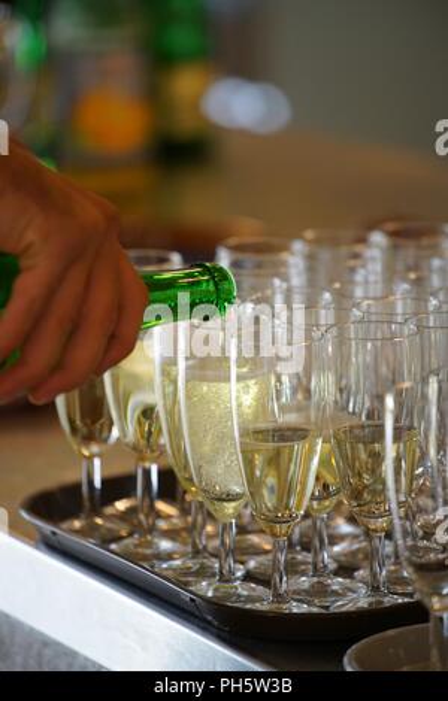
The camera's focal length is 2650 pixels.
Tell me how far into the scene the champagne flute near (280, 437) sits, measured from the camera. No need to be exact. ~1.7 meters
What's the distance to point (266, 589) from the camera position? No need to be exact. ~1.7 meters
Determine whether point (248, 330) is positioned at a distance of less than 3 meters from the camera. Write 1 for yes and 0 for no. 1
Estimate the distance from the camera to the black tray near (188, 600). No need to be exact. ~1.7 meters
Depth reading at point (181, 336)? No need to be exact. ~1.7 meters
